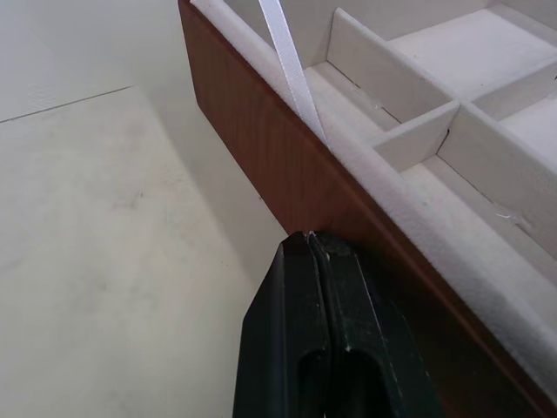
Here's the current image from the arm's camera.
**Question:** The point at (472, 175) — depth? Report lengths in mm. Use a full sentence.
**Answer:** The camera sees the point at (472, 175) at a depth of 137 mm.

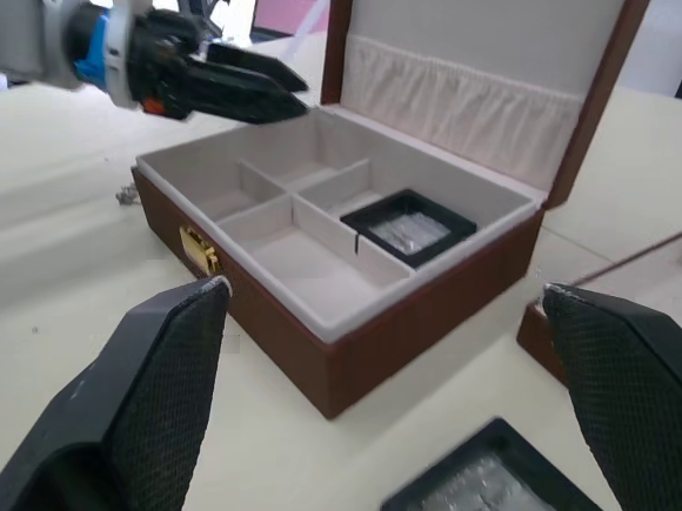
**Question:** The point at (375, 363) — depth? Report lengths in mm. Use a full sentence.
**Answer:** The camera sees the point at (375, 363) at a depth of 221 mm.

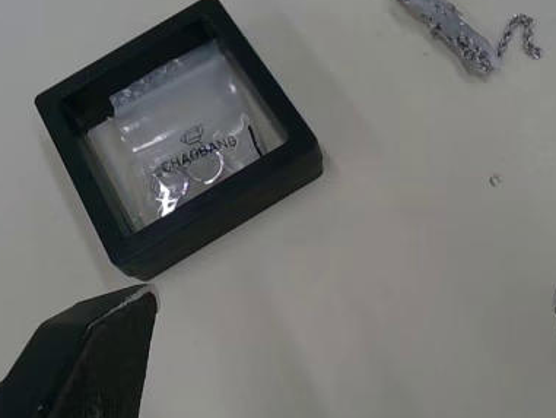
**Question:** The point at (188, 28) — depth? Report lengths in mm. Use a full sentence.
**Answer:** The camera sees the point at (188, 28) at a depth of 195 mm.

